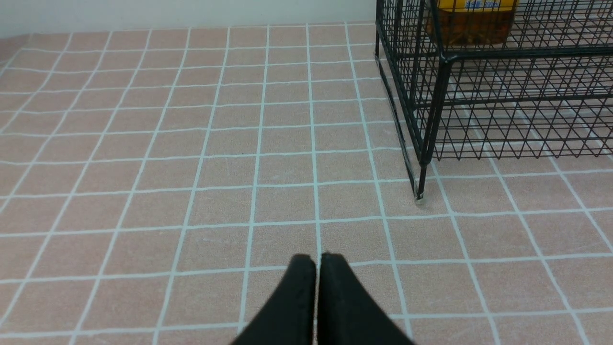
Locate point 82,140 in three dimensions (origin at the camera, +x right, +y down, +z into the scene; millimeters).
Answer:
(-200, -33, 384)

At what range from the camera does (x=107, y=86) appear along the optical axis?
453 millimetres

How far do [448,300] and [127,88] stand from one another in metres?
0.37

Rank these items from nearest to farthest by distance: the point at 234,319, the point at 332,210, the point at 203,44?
the point at 234,319 < the point at 332,210 < the point at 203,44

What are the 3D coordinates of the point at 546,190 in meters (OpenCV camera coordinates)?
(0.178, 0.010, 0.325)

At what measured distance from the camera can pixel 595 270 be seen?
10.71 inches

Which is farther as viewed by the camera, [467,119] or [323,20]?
[323,20]

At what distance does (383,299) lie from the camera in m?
0.26

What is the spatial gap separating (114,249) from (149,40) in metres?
0.32

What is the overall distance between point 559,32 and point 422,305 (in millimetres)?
415

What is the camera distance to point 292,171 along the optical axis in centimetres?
34.8

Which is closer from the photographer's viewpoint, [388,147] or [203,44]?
[388,147]

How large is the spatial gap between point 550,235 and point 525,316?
7.0cm

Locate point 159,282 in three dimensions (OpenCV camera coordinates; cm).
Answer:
(-9.4, 6.6, 27.4)

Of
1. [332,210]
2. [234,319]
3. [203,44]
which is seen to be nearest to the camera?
[234,319]

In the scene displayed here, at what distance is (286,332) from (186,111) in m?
0.37

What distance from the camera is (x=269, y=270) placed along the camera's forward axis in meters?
0.28

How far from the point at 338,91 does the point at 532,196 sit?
0.665ft

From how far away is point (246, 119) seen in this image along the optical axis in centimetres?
40.4

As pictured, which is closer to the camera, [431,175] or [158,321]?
[158,321]

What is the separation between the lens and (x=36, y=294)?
26.9 cm

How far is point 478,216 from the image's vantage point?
0.31 m

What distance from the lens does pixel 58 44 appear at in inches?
20.68
